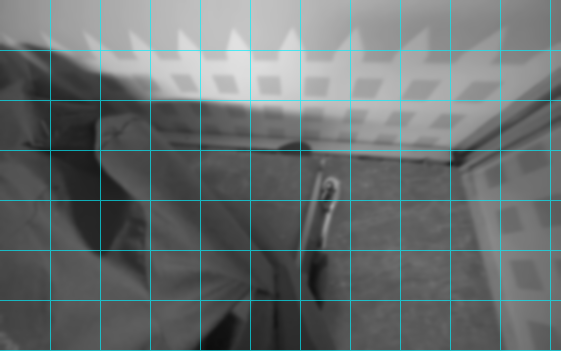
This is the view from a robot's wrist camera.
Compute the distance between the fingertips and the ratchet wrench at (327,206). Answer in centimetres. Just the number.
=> 18.0
